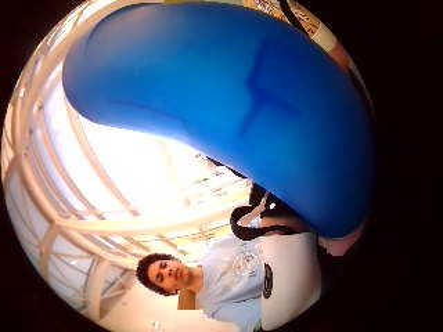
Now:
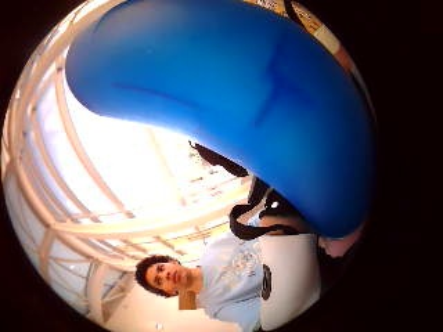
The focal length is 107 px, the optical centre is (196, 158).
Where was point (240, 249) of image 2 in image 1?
[241, 250]
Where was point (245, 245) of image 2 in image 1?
[247, 246]
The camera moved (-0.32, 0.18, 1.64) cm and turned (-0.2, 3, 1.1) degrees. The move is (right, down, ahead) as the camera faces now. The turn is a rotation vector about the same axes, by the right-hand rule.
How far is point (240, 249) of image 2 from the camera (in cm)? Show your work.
Match in image 1: (241, 250)
Lens distortion: too large to triangulate
Estimated depth ≈ 41.8 cm
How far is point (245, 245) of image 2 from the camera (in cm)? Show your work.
Match in image 1: (247, 246)
Lens distortion: too large to triangulate
Estimated depth ≈ 42.1 cm
